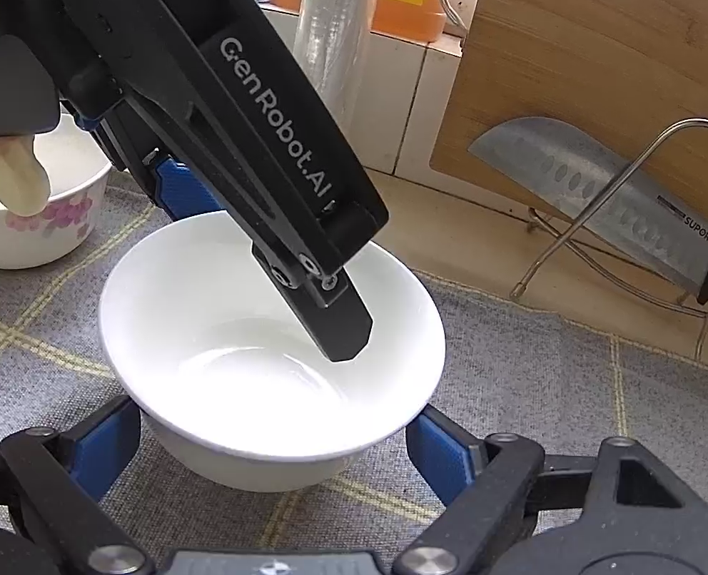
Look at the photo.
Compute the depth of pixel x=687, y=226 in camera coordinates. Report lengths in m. Estimated at 0.28 meters.
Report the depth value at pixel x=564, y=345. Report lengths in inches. Approximately 11 inches.
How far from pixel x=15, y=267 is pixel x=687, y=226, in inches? 15 inches
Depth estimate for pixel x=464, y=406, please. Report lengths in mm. Looks like 240 millimeters.
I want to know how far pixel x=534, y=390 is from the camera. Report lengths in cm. Estimated at 26 centimeters.
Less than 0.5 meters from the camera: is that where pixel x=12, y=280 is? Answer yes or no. yes
